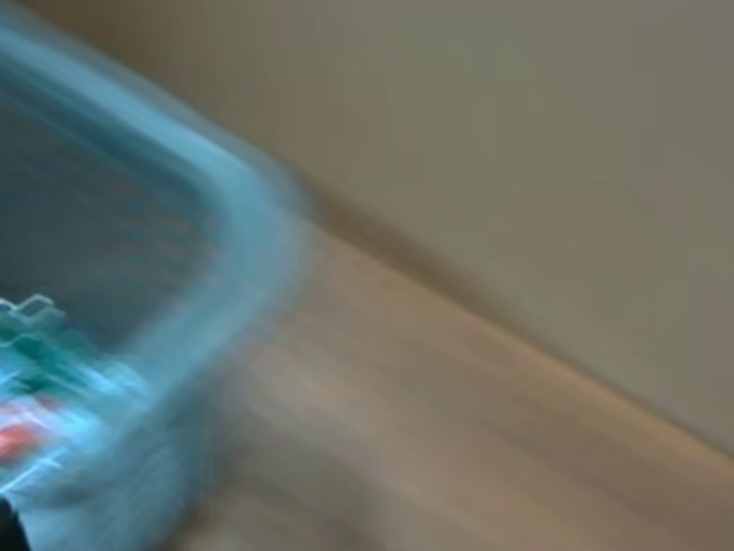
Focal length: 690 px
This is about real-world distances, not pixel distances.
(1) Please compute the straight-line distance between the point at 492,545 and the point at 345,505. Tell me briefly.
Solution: Approximately 117 mm.
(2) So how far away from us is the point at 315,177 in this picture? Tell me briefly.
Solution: It's about 656 mm away.
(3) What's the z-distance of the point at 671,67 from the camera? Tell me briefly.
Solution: Maybe 410 mm.
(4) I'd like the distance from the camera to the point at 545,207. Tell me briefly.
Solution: About 529 mm.
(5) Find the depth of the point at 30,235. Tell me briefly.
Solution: Around 477 mm.
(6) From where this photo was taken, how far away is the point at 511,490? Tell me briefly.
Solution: 551 mm from the camera.
